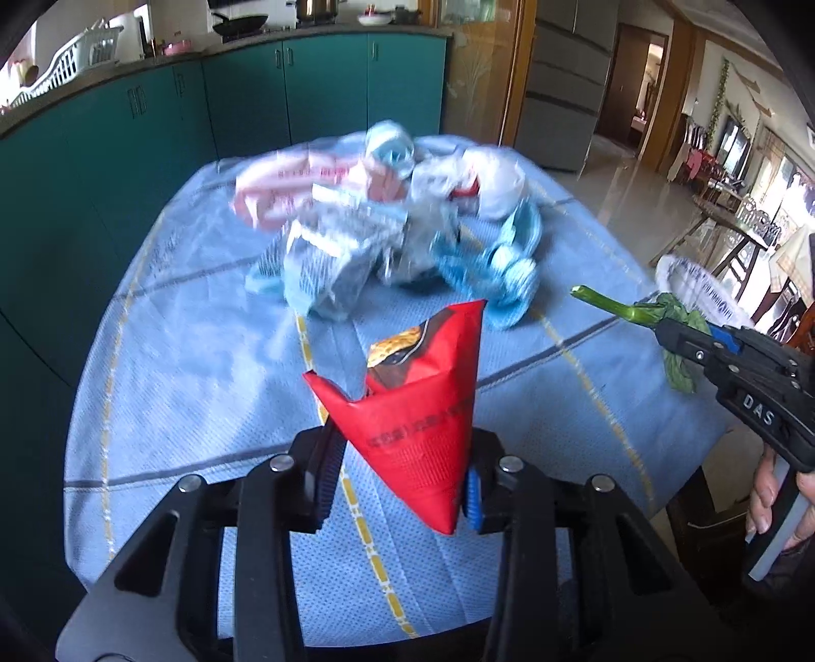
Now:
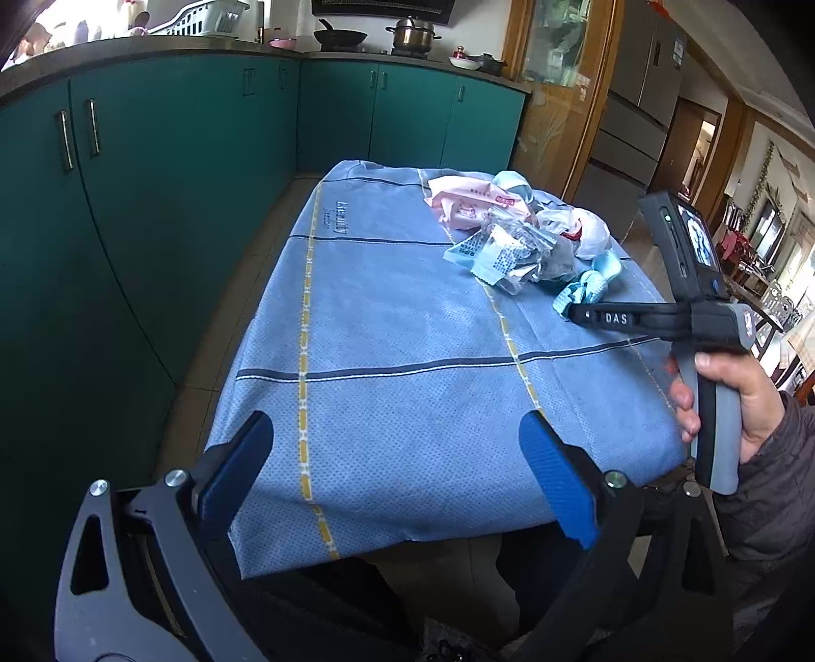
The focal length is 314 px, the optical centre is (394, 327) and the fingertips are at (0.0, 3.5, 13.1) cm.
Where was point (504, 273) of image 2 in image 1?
[314, 294]
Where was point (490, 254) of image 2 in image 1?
[291, 270]
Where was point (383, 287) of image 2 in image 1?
[179, 351]
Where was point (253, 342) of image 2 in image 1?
[69, 452]
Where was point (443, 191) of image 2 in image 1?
[243, 188]
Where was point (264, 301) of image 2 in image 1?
[78, 399]
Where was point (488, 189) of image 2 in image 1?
[305, 166]
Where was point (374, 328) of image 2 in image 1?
[160, 416]
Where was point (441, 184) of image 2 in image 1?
[244, 178]
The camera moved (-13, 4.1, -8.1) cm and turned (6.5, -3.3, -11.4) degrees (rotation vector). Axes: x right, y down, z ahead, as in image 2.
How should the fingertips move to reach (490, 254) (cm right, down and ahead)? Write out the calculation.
Same point in image 1: (291, 270)
Lens distortion: small
With the camera's turn undone = (291, 270) rotated by (-6.5, 3.3, 11.4) degrees = (321, 290)
Parallax in x = 321 - 490 = -169 px
Pixels from centre = 321 - 394 = -73 px
Depth = (focal length * move right - pixels from centre * move ahead) / parallax = (314 * (-13) - (-73) * (-8.1)) / (-169) = (-4082 - 591.3) / (-169) = -4673.3 / (-169) = 27.7 cm
Right of the camera ≈ 8.9 cm
Down from the camera ≈ -6.8 cm
Offset = (right, down, depth) - fingertips = (8.9, -6.8, 27.7) - (0.0, 3.5, 13.1) = (8.9, -10.3, 14.6) cm
Between the fingers? no
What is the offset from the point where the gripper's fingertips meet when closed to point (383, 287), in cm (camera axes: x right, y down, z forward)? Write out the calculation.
Same point in image 1: (179, 351)
Lens distortion: too large to triangulate
Depth by eye ≈ 26.5 cm
Right of the camera = (x - centre x) * depth / focal length = (383 - 394) * 26.5 / 314 = -0.9 cm
Down from the camera = (y - centre y) * depth / focal length = (287 - 327) * 26.5 / 314 = -3.4 cm
Offset = (right, down, depth) - fingertips = (-0.9, -3.4, 26.5) - (0.0, 3.5, 13.1) = (-0.9, -6.9, 13.4) cm
Between the fingers? no
